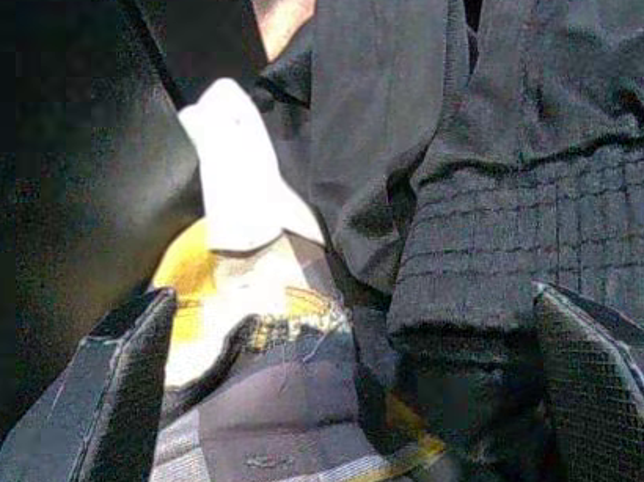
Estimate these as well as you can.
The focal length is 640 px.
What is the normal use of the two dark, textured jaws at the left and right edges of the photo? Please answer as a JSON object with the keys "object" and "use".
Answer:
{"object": "gripper jaws", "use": "grasping and holding objects"}
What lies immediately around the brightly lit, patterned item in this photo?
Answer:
It is surrounded by dark, wrinkled fabric.
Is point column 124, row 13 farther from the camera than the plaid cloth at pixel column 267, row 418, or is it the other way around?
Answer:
point column 124, row 13
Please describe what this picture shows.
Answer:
The picture shows a close view of a plaid fabric item with yellow and white areas beside dark fabric with a gathered, stitched band, framed by two dark gripper jaws.
